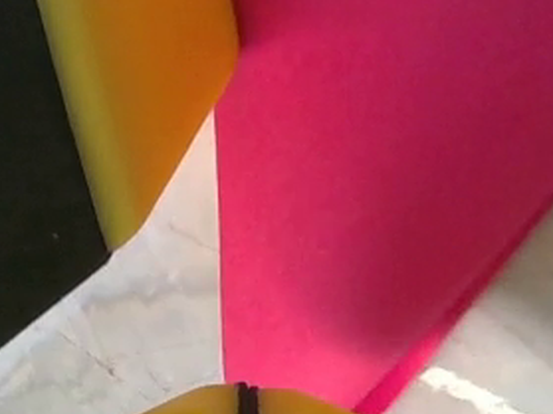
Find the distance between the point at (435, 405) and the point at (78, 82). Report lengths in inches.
2.9 inches or so.
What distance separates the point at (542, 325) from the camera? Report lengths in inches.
Estimated at 3.9 inches.
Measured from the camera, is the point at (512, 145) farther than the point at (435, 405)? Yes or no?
no
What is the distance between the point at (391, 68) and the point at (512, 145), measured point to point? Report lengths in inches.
They're about 0.7 inches apart.
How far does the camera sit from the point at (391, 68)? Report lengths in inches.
Depth: 3.8 inches.
